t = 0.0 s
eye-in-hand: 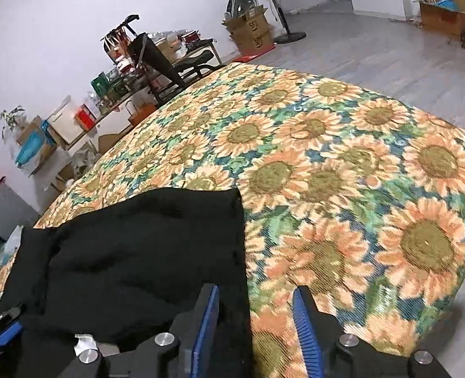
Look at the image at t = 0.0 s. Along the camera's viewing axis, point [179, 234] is 0.223 meters out.
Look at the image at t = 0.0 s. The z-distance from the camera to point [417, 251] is 0.139 meters.
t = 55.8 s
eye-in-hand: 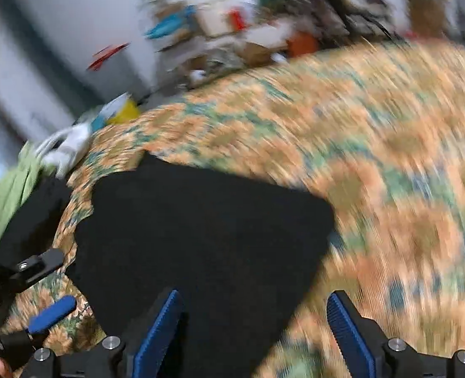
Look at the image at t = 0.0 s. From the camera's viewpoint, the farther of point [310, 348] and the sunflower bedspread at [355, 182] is the sunflower bedspread at [355, 182].
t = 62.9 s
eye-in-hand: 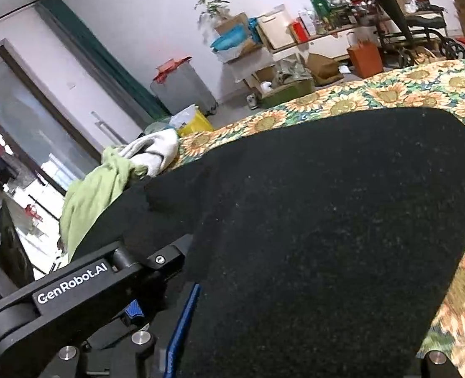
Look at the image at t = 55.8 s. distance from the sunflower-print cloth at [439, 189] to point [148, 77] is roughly 2.652 meters
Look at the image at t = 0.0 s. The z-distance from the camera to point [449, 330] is 0.427 meters.
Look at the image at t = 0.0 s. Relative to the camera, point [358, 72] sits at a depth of 1.430 meters.
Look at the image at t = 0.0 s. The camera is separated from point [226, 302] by 0.162 meters.
